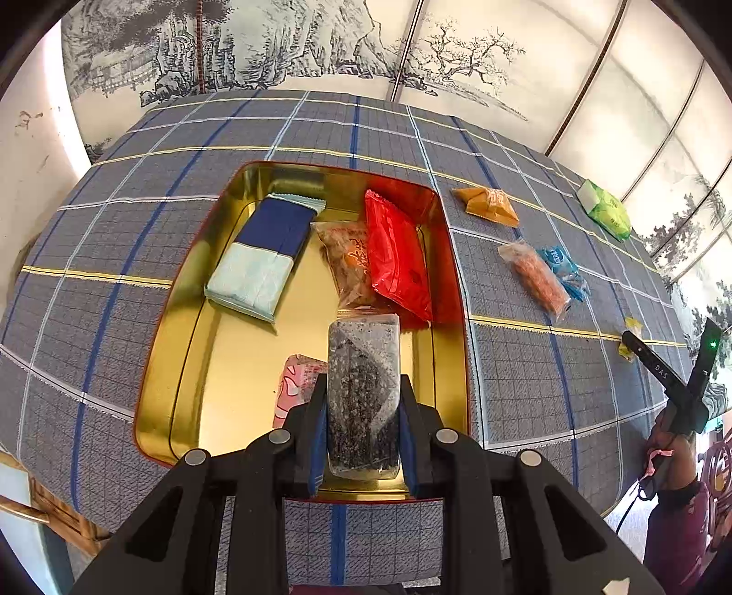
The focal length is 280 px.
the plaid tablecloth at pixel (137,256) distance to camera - 19.6 cm.
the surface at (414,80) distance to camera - 51.8 cm.
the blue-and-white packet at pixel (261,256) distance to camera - 19.8 cm.
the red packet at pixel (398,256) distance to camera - 20.1 cm.
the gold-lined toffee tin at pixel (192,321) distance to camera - 17.3 cm.
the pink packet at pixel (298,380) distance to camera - 14.5 cm.
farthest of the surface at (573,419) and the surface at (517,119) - The surface at (517,119).
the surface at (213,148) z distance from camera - 29.2 cm.
